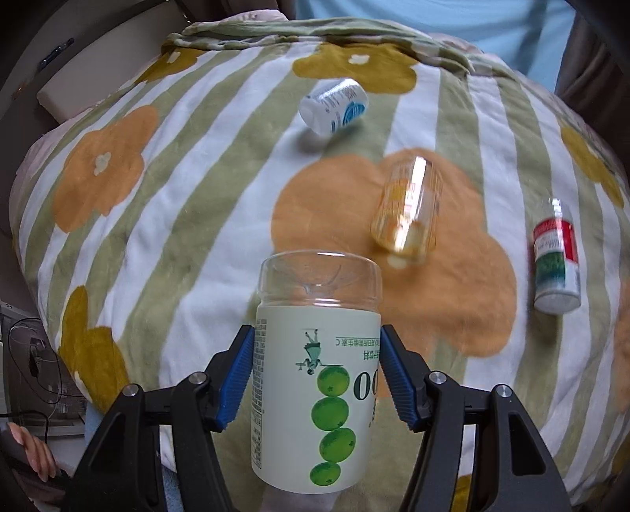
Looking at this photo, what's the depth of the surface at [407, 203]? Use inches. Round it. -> 8 in
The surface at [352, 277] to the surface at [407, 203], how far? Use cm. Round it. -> 13 cm
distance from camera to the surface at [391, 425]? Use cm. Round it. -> 17 cm
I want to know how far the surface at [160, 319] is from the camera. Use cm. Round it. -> 21 cm
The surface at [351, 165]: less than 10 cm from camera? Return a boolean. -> False
